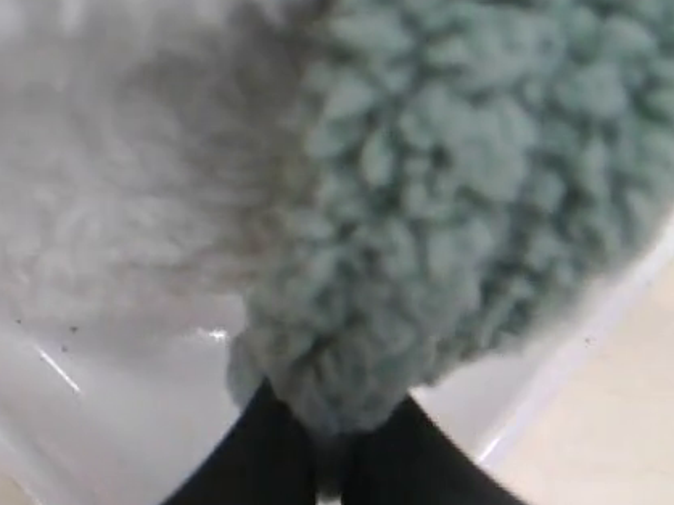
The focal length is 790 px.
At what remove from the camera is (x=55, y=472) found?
0.168 meters

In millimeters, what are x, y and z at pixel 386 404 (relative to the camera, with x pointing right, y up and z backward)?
(6, -17, -91)

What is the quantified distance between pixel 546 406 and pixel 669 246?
5.2cm

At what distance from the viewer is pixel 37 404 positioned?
0.169 m

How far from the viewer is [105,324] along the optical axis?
0.175m

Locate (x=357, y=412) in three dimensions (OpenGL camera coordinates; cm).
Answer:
(0.2, -1.8, -9.1)

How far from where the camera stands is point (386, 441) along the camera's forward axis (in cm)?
8.9

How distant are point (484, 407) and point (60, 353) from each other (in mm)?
97

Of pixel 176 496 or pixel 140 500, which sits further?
pixel 140 500

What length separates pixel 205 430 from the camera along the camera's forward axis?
0.174 metres

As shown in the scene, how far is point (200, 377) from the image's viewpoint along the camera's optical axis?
176 mm

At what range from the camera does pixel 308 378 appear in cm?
8.9

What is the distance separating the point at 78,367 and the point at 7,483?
27 millimetres

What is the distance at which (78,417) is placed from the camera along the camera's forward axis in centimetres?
17.0

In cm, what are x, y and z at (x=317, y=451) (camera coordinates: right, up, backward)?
(-0.2, -2.4, -9.7)

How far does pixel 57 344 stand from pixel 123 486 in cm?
3.4

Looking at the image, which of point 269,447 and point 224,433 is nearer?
point 269,447

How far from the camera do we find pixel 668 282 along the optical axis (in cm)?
20.5

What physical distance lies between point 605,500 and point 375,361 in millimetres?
131

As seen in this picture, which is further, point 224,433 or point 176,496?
point 224,433
